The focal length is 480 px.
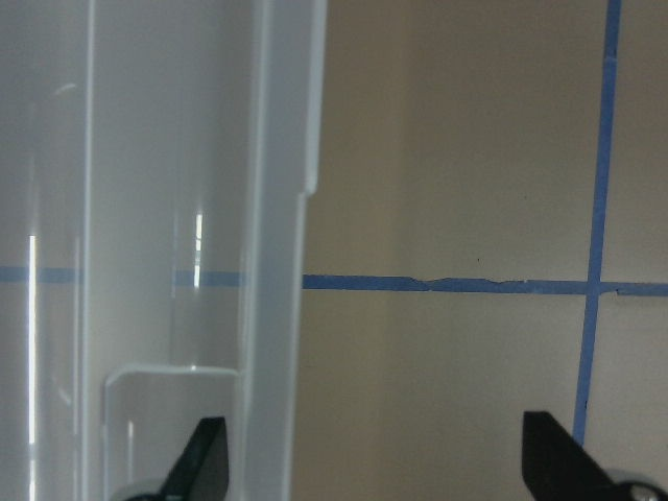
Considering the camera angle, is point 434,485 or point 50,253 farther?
point 434,485

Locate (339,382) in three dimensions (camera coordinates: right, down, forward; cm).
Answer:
(0.3, 9.2, 34.3)

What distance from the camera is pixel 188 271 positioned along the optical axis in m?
0.323

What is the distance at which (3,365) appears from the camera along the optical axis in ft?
1.050

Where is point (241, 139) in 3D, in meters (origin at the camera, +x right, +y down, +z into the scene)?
(-0.061, -0.073, 0.315)

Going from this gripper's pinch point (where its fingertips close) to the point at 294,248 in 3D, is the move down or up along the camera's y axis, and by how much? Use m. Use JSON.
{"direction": "up", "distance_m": 0.060}

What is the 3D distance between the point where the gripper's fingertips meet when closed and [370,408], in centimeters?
19.6

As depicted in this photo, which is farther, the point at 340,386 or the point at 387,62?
the point at 340,386

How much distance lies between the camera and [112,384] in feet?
1.078

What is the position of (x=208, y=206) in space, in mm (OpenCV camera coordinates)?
(-84, -30, 319)

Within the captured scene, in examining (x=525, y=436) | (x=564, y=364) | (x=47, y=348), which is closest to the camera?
(x=525, y=436)

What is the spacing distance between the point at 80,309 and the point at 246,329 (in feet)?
0.359

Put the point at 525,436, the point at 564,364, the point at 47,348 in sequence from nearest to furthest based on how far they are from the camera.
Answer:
1. the point at 525,436
2. the point at 47,348
3. the point at 564,364

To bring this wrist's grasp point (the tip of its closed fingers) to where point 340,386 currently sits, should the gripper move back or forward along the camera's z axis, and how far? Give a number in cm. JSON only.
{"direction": "forward", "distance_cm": 18.3}

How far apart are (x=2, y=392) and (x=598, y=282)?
0.422 meters

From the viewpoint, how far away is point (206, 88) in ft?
1.013

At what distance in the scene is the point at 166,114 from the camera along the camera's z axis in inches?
12.15

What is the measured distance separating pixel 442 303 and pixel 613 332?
134mm

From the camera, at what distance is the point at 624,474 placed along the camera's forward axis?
0.377m

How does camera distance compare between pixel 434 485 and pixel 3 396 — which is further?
pixel 434 485

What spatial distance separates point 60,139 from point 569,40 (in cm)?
34.0

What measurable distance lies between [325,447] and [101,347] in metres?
0.170

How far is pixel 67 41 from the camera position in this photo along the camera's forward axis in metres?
0.297

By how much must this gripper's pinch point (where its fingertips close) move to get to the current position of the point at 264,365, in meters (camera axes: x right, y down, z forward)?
(-0.061, 0.021, 0.176)

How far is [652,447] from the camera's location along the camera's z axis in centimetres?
37.6

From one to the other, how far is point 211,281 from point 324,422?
0.421 feet

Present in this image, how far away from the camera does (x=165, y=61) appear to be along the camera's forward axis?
0.304 meters
